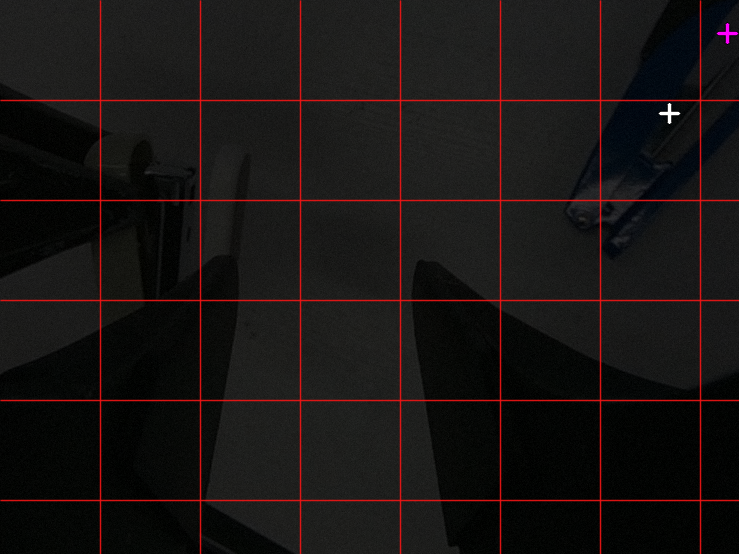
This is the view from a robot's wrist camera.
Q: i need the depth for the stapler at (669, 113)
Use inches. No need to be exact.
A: 10
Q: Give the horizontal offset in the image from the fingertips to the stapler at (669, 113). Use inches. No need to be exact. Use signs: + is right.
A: 6
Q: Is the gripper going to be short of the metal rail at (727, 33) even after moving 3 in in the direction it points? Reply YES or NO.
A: YES
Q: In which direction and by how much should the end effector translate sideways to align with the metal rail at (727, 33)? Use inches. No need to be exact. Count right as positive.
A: 7
